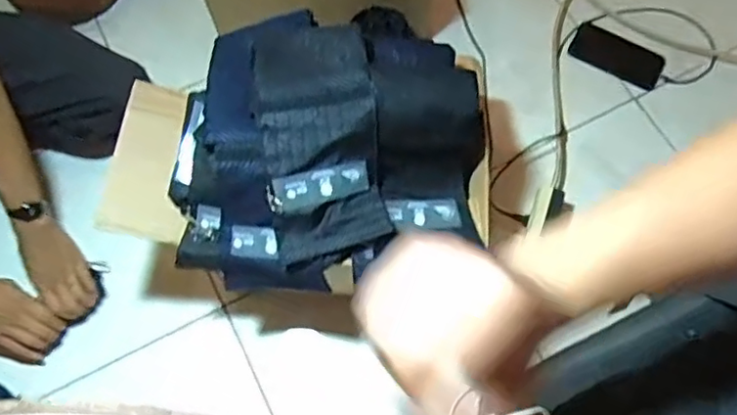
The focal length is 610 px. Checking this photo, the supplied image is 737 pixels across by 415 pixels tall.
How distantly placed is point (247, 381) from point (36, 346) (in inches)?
12.30

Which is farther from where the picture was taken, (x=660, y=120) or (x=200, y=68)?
(x=200, y=68)

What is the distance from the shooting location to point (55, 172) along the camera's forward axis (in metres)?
1.024

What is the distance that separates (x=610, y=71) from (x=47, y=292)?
3.273ft

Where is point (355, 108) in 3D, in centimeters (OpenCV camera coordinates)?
(-1.6, -11.8, 72.3)

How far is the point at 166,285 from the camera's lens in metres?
0.939

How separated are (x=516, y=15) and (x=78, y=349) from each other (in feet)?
3.091

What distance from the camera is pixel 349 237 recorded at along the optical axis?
736 millimetres

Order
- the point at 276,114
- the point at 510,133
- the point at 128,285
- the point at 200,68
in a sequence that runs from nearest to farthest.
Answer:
the point at 276,114, the point at 128,285, the point at 510,133, the point at 200,68

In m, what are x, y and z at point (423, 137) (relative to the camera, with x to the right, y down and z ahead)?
(0.069, -0.088, 0.761)

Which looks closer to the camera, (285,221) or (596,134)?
(285,221)

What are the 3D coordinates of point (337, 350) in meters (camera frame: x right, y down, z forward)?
(-0.046, 0.213, 0.902)

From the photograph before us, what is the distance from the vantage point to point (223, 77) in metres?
0.761

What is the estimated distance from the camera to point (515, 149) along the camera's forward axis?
1063mm

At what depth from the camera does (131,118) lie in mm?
788

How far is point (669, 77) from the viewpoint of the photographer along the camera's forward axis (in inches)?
42.89

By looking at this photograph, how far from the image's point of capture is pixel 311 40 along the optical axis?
0.741 metres

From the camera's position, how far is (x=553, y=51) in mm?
1109

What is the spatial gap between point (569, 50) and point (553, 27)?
5.4 cm

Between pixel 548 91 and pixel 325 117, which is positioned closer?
pixel 325 117

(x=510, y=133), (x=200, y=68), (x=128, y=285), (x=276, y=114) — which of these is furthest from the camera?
(x=200, y=68)

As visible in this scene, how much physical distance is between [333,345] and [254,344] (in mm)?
122

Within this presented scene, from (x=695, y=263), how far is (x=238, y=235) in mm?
548
